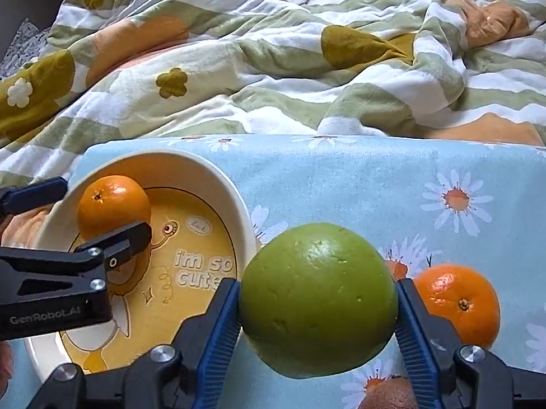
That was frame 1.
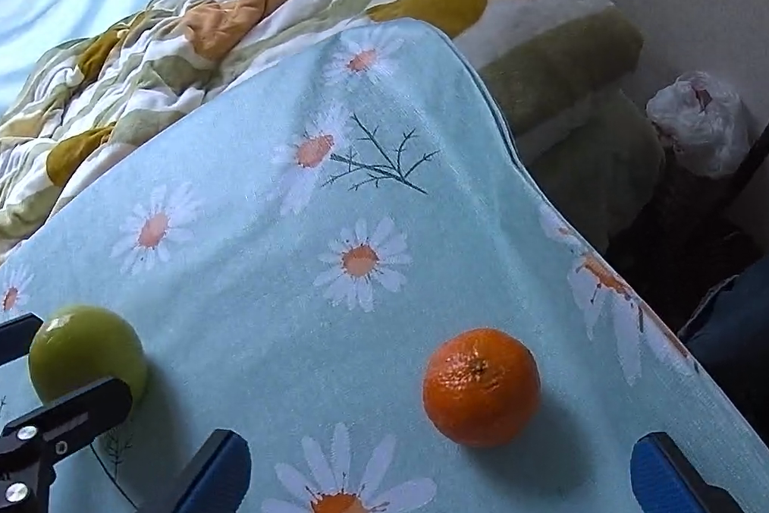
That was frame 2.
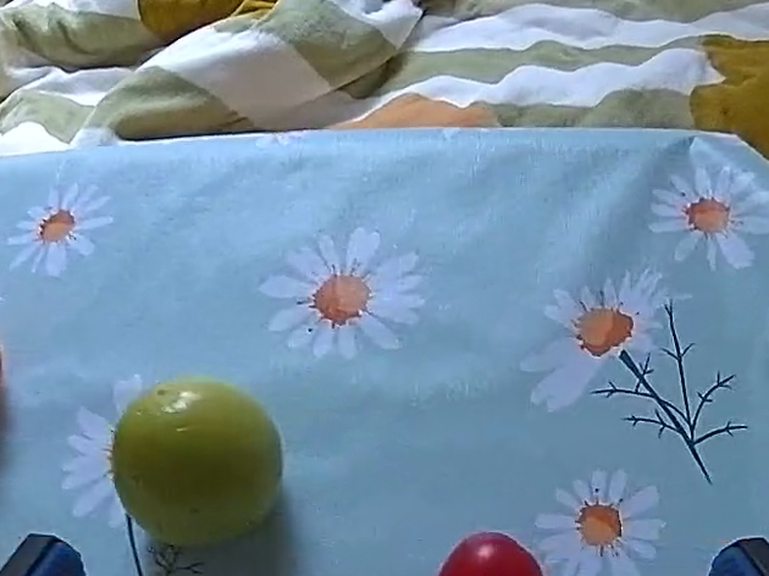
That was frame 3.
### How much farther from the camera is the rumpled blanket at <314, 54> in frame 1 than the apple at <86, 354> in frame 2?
45.3 centimetres.

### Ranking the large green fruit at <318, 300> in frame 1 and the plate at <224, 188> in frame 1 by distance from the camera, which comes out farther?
The plate.

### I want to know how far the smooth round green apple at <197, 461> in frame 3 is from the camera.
20.7 centimetres.

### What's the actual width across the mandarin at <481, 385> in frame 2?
3.5 centimetres.

